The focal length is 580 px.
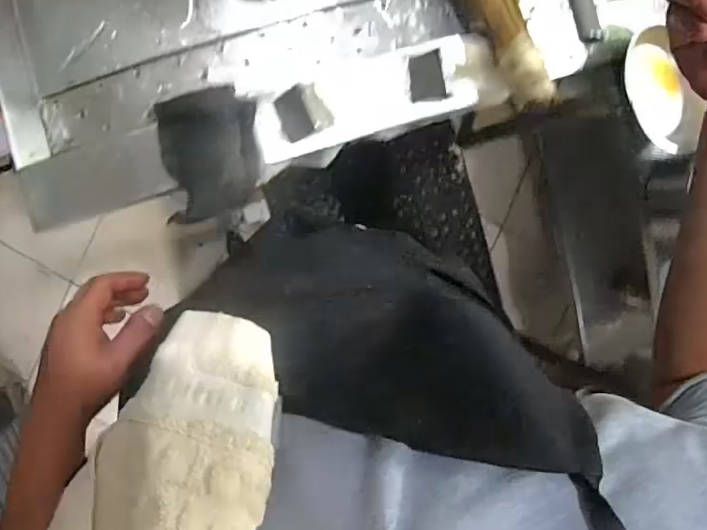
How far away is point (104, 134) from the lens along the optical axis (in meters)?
0.597

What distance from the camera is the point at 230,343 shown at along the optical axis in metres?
0.233

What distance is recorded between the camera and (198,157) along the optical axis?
56.8 centimetres

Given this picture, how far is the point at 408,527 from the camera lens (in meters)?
0.198

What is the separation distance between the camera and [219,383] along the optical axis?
0.226 m

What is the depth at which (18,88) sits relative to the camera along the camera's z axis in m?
0.555

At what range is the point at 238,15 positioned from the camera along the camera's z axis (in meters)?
0.612

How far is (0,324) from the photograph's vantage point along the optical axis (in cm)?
116.4
